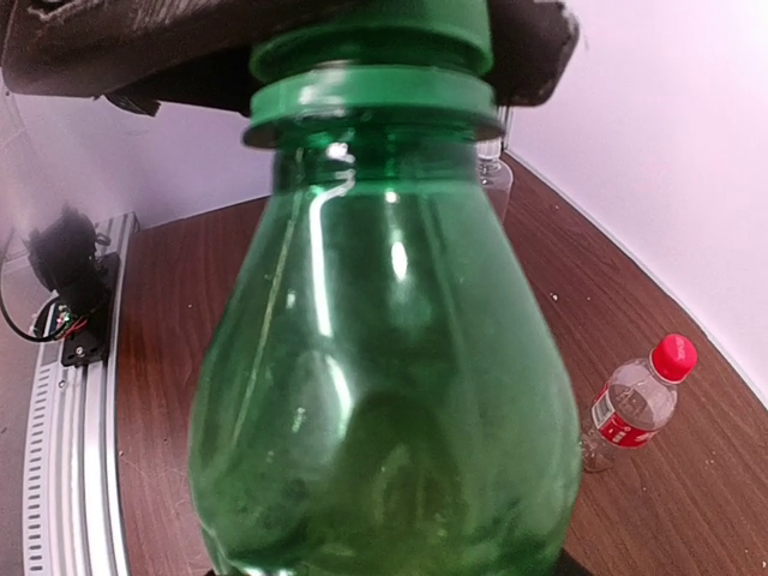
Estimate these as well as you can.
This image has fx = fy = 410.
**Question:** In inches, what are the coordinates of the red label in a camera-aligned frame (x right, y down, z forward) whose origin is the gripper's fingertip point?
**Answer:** (6.9, 2.3, 6.7)

